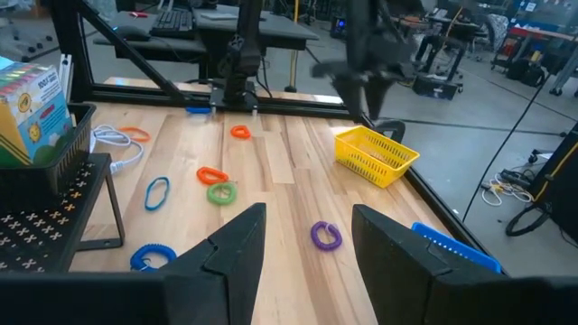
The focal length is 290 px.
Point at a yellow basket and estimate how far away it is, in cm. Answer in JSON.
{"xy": [372, 163], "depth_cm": 57.0}
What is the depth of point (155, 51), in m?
0.982
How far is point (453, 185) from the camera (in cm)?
222.7
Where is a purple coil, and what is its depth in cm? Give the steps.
Pixel: (330, 228)
Edge pixels: (317, 222), (334, 249)
Apparent span = sqrt((334 - 317)^2 + (249 - 222)^2) = 32 px
Physical span: about 5.1 cm
Distance = focal length * physical span / apparent span = 290 * 5.1 / 32 = 46.2 cm
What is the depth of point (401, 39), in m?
0.419
